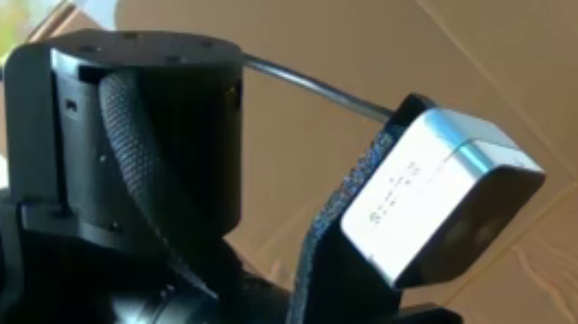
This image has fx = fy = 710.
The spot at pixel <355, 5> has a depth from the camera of 88.1 cm.
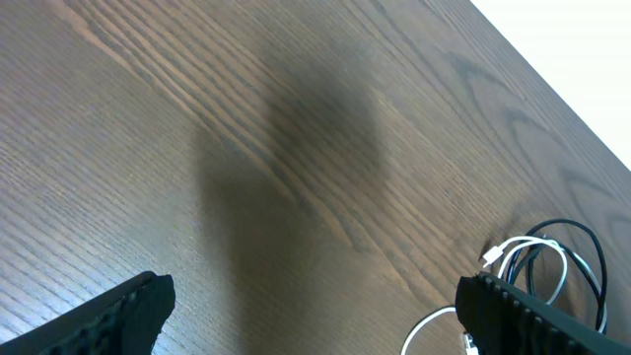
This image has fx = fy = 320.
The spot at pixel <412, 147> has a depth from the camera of 31.9 cm.
